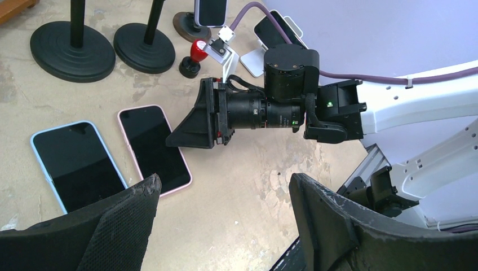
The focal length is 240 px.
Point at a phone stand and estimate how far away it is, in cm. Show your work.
Pixel: (72, 50)
Edge pixels: (54, 21), (90, 82)
Apparent size = sqrt((90 - 54)^2 + (82 - 21)^2) = 71 px
Actual size: about 11.1 cm
Distance = focal length * actual size / apparent size = 240 * 11.1 / 71 = 37.5 cm
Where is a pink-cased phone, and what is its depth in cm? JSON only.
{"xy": [123, 132], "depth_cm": 37.0}
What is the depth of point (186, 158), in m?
0.416
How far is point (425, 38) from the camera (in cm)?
60.0
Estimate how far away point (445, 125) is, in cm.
63.6
